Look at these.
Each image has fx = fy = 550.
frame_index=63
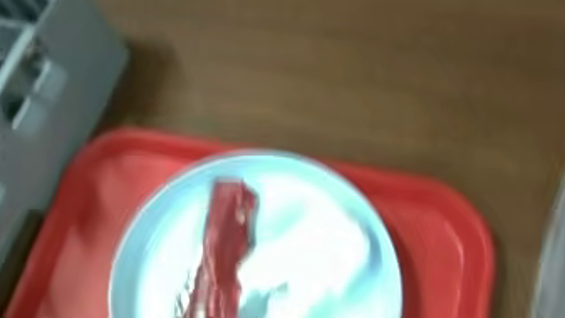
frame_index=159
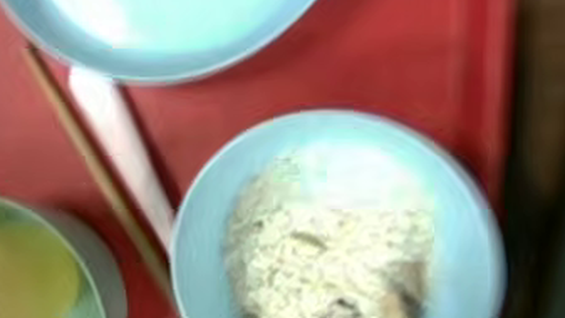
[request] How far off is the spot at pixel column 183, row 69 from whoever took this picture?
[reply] ~24.0 cm.
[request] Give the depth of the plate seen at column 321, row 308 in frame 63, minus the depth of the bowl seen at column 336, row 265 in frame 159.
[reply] 9.9 cm.
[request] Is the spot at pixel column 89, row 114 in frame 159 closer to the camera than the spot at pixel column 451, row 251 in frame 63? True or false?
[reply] True.
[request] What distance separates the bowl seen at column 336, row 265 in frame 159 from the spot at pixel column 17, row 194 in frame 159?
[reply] ~17.0 cm.
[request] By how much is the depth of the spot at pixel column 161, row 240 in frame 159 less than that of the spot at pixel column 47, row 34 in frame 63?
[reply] 9.8 cm.
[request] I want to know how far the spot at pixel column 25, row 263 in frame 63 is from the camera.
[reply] ~37.3 cm.
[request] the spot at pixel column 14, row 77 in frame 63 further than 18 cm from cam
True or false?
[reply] True.
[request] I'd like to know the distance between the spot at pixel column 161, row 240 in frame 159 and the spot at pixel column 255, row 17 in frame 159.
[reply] ~11.3 cm.
